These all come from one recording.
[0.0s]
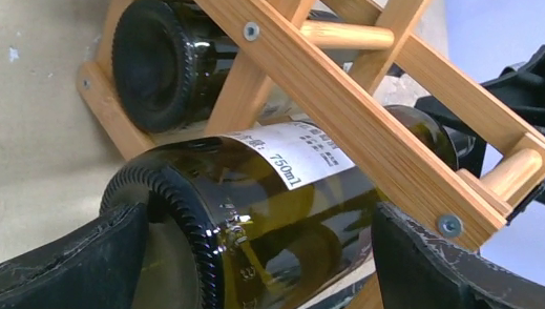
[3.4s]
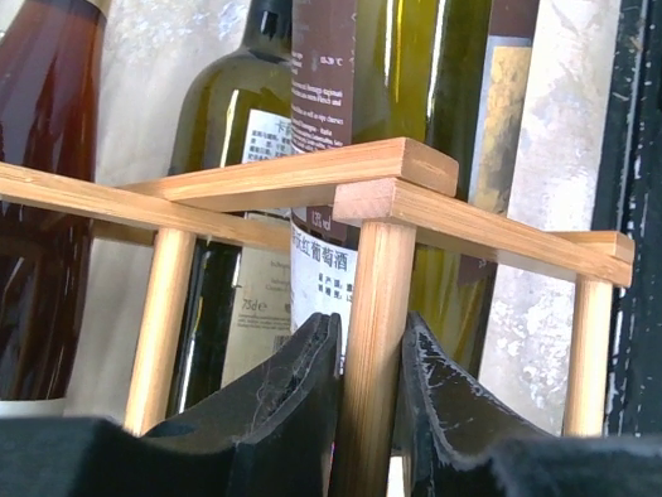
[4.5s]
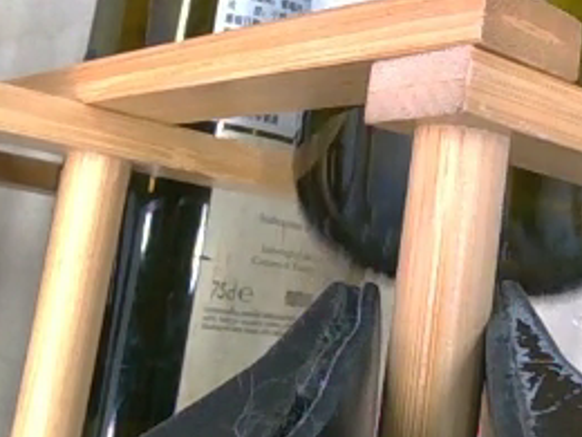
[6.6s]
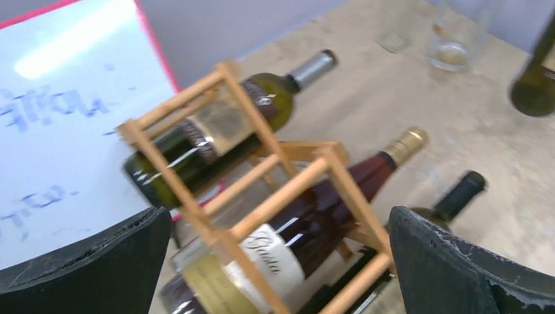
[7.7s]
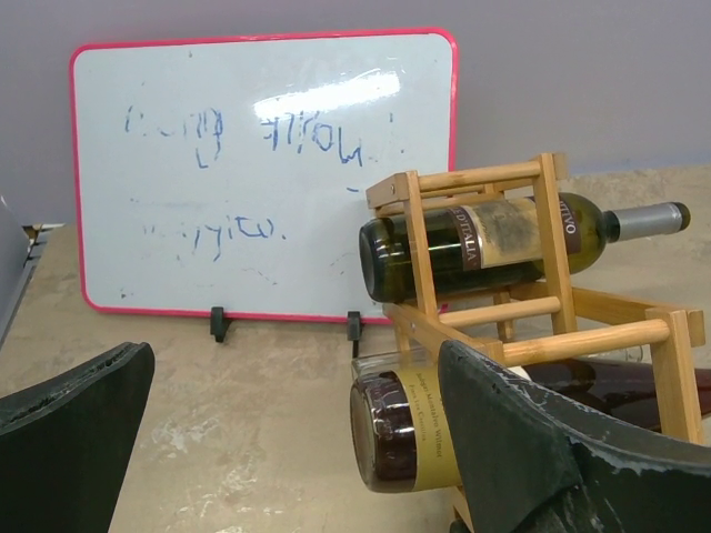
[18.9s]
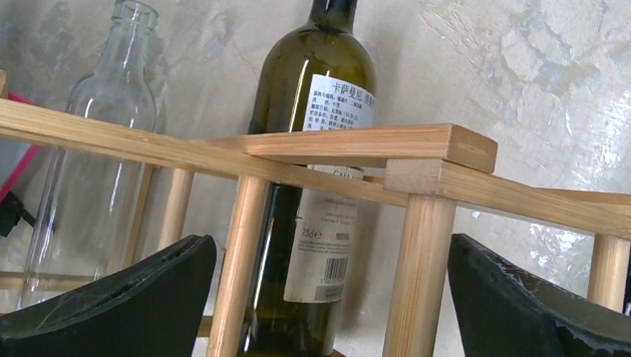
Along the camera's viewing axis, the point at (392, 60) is 35 cm out.
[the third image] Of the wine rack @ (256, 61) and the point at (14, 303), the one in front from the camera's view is the wine rack @ (256, 61).
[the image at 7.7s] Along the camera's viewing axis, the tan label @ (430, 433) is 27 cm out.
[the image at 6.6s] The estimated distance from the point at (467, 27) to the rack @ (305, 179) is 60 cm.
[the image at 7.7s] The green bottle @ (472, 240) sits 39 cm from the camera.
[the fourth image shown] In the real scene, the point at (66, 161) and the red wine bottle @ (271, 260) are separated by 31 cm, point to point.
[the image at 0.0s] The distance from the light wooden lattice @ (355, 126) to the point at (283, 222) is 4 cm.
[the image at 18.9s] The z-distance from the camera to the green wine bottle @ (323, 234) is 23 cm.
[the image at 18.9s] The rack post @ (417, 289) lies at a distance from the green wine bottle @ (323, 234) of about 13 cm.
